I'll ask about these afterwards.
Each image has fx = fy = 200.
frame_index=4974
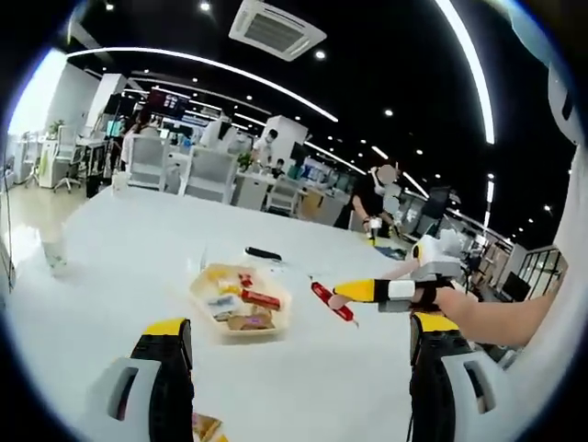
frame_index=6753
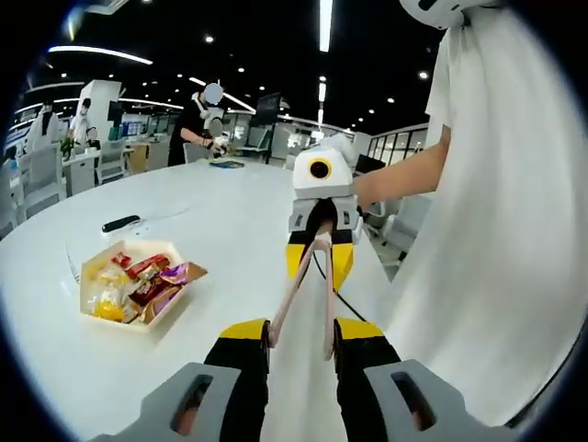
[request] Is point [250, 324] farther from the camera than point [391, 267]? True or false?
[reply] false
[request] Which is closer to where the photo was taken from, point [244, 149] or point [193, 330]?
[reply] point [193, 330]
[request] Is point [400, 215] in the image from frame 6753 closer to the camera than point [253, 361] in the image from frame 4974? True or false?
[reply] false
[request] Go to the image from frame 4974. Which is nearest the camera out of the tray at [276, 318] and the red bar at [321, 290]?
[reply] the red bar
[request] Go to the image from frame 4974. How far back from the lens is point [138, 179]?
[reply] around 1390 millimetres
